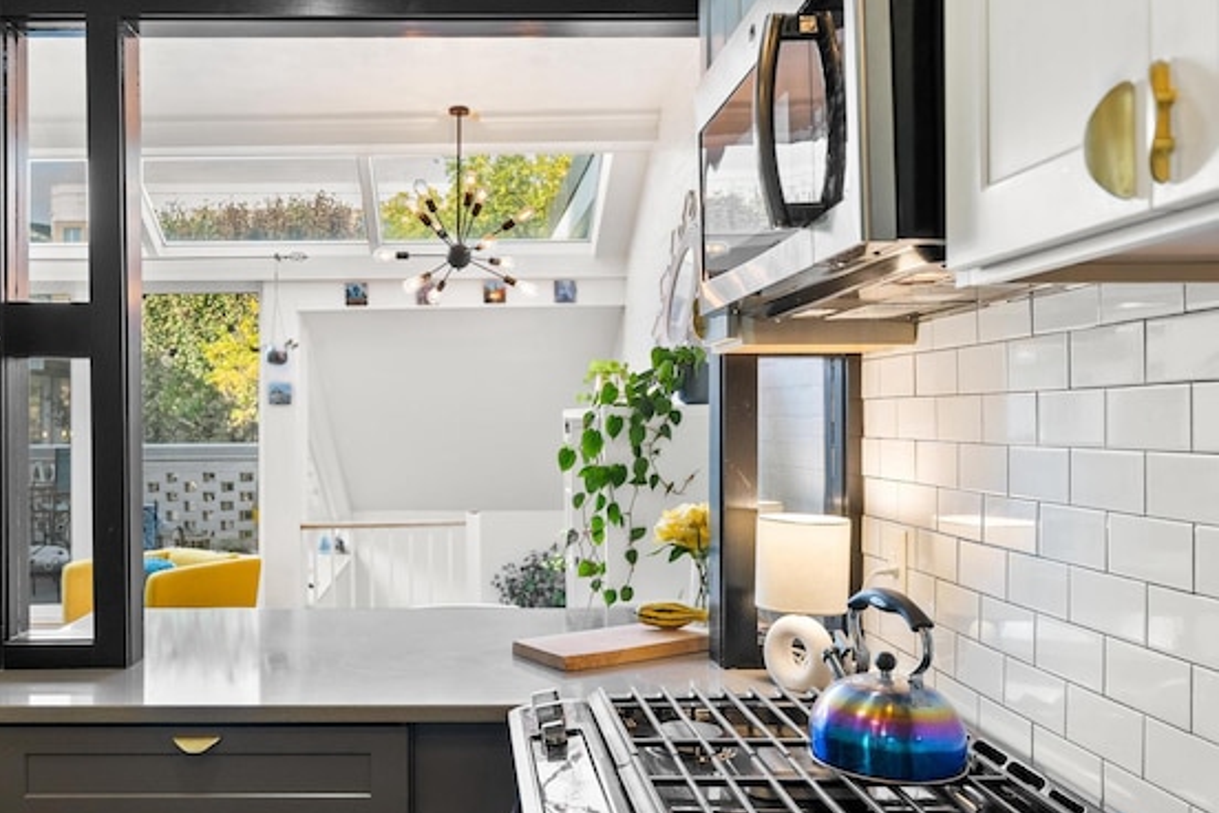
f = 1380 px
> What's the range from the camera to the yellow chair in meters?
4.55m
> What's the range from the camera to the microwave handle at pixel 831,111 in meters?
1.64m
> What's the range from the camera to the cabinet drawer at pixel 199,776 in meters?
2.24m
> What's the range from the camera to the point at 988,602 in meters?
2.00m
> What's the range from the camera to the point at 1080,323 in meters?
1.78m
